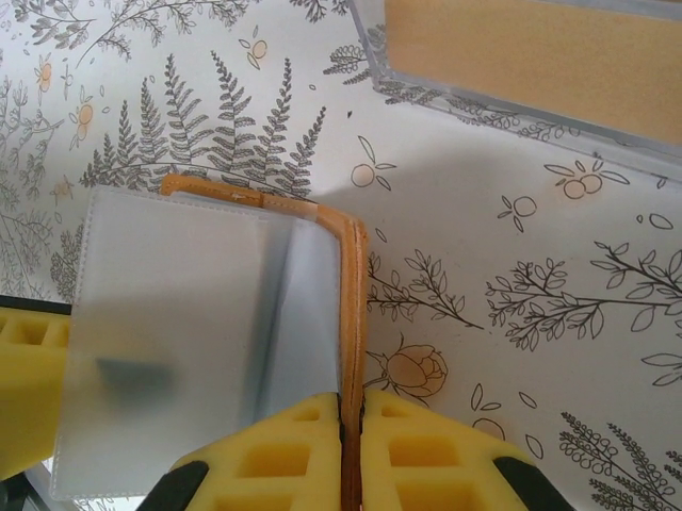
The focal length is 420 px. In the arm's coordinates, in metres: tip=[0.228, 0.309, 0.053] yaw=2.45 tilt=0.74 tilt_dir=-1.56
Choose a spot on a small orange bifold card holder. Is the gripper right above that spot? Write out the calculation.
Small orange bifold card holder: at (354, 250)
Spot straight below the gripper: (414, 381)
Error right in the picture ≈ 0.002 m
Error up in the picture ≈ 0.037 m
Picture right, in the arm's axes = (cos(yaw), sin(yaw)) = (cos(2.45), sin(2.45)) = (-0.770, 0.638)
Picture up, in the arm's axes = (-sin(yaw), cos(yaw)) = (-0.638, -0.770)
Move = error right * picture right + error up * picture up = 0.002 * (-0.770, 0.638) + 0.037 * (-0.638, -0.770) = (-0.025, -0.027) m
Goal = tip + move = (0.228, 0.309) + (-0.025, -0.027) = (0.203, 0.282) m
Length of the move = sqrt((-0.025)^2 + (-0.027)^2) = 0.037 m
Lined up (within 0.02 m)? 0.037 >= 0.02, so no
